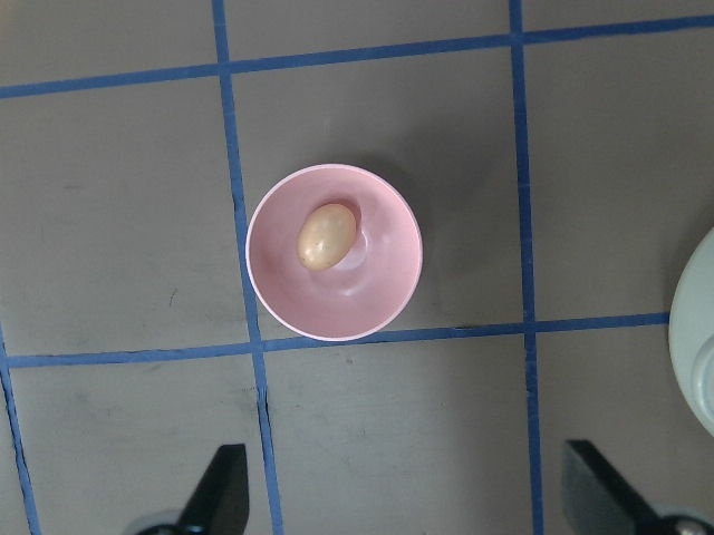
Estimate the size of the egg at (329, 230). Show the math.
Actual span ≈ 5.8 cm
Opposite edges: (308, 269), (343, 207)
Span in the image = sqrt((343 - 308)^2 + (269 - 207)^2) = 71 px
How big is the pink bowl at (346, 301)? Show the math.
Actual span ≈ 13.4 cm
Opposite edges: (334, 164), (334, 340)
Span in the image = 340 - 164 = 176 px
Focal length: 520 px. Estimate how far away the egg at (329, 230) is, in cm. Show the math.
Depth = focal length * actual span / span in the image = 520 * 5.8 / 71 = 42.5 cm
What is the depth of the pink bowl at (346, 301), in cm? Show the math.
Depth = focal length * actual span / span in the image = 520 * 13.4 / 176 = 39.6 cm
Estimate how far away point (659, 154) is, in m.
0.416
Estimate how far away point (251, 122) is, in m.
0.432
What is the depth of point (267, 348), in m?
0.460
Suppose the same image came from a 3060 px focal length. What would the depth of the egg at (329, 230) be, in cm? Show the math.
Depth = focal length * actual span / span in the image = 3060 * 5.8 / 71 = 250.0 cm
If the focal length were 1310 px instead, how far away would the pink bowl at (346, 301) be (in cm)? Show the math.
Depth = focal length * actual span / span in the image = 1310 * 13.4 / 176 = 99.7 cm
